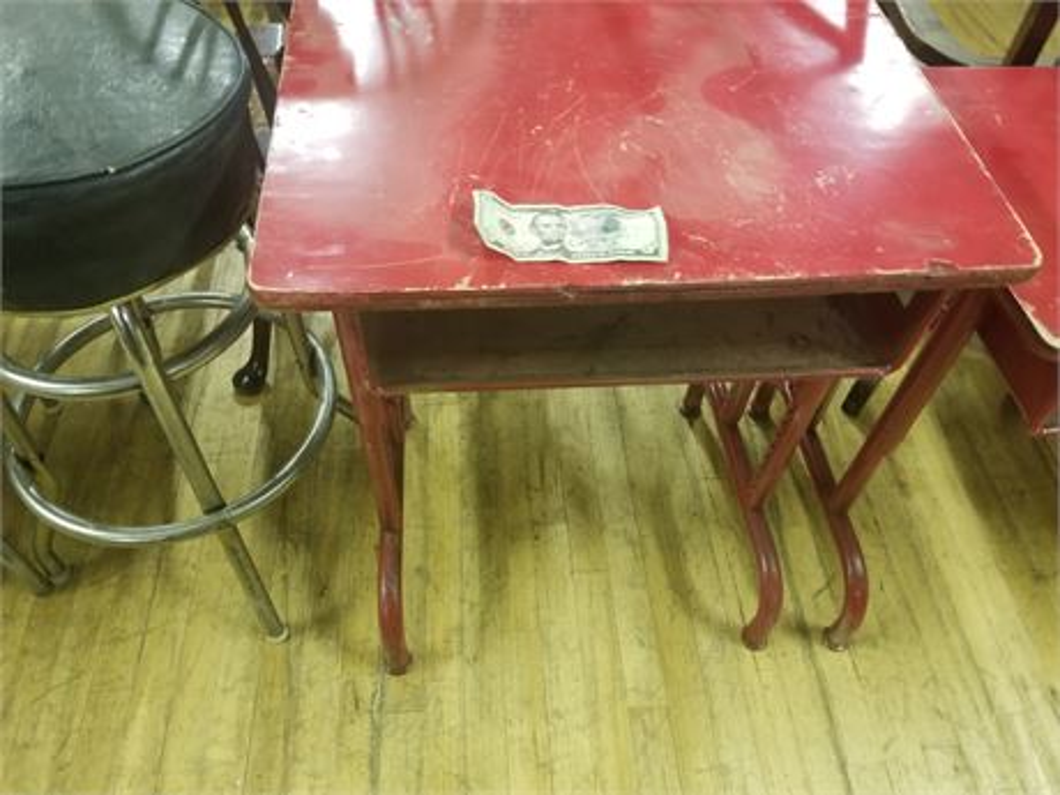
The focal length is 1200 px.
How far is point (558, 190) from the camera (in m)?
1.02
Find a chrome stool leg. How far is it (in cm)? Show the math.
Pixel: (190, 452)
Edge pixels: (120, 305), (277, 639)
Apparent size = sqrt((277 - 120)^2 + (639 - 305)^2) = 369 px
Actual size: about 34.9 cm
Distance = focal length * actual size / apparent size = 1200 * 34.9 / 369 = 113.5 cm
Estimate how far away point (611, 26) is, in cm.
118.9
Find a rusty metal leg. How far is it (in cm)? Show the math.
Pixel: (381, 482)
Edge pixels: (353, 316), (404, 671)
Apparent size = sqrt((404 - 353)^2 + (671 - 316)^2) = 359 px
Actual size: about 36.3 cm
Distance = focal length * actual size / apparent size = 1200 * 36.3 / 359 = 121.3 cm
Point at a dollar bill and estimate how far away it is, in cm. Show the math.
Pixel: (570, 231)
Edge pixels: (475, 224), (667, 240)
Apparent size = sqrt((667 - 475)^2 + (240 - 224)^2) = 193 px
Actual size: about 15.7 cm
Distance = focal length * actual size / apparent size = 1200 * 15.7 / 193 = 97.6 cm
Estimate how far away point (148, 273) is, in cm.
101.9
